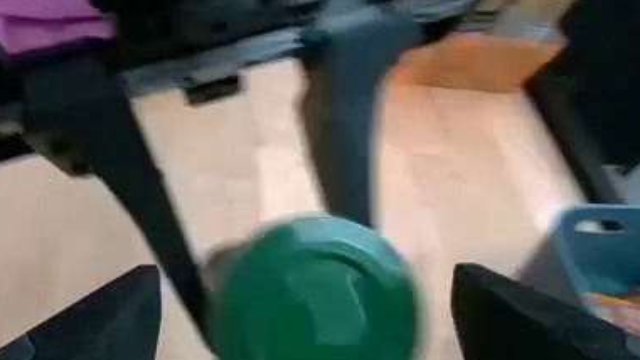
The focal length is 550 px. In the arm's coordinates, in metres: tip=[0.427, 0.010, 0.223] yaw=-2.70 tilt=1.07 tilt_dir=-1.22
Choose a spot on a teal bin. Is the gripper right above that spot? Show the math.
Teal bin: at (618, 248)
Going straight down, the gripper lands at: (306, 285)
Error right in the picture ≈ 0.295 m
Error up in the picture ≈ 0.173 m
Picture right, in the arm's axes = (cos(yaw), sin(yaw)) = (cos(-2.70), sin(-2.70)) = (-0.904, -0.427)
Picture up, in the arm's axes = (-sin(yaw), cos(yaw)) = (0.427, -0.904)
Move = error right * picture right + error up * picture up = 0.295 * (-0.904, -0.427) + 0.173 * (0.427, -0.904) = (-0.193, -0.282) m
New position = tip + move = (0.427, 0.010) + (-0.193, -0.282) = (0.234, -0.272) m
Length of the move = sqrt((-0.193)^2 + (-0.282)^2) = 0.342 m
Lined up (within 0.02 m)? 0.342 >= 0.02, so no
